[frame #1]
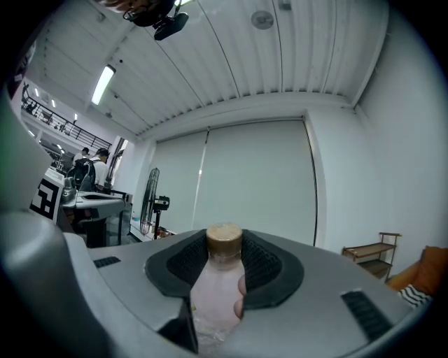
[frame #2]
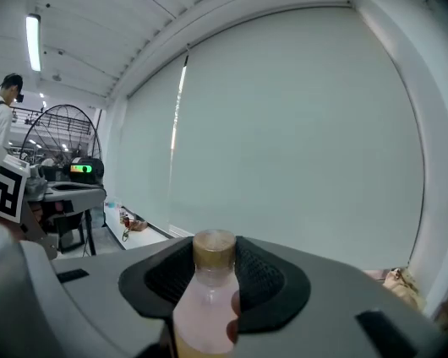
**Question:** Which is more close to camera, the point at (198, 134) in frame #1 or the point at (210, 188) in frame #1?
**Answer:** point at (210, 188) in frame #1

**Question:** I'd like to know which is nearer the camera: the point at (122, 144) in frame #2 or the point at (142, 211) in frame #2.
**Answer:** point at (142, 211) in frame #2

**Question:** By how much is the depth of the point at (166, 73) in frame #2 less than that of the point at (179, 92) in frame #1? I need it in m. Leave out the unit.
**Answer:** 0.30

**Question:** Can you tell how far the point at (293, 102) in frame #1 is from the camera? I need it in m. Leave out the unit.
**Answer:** 1.28

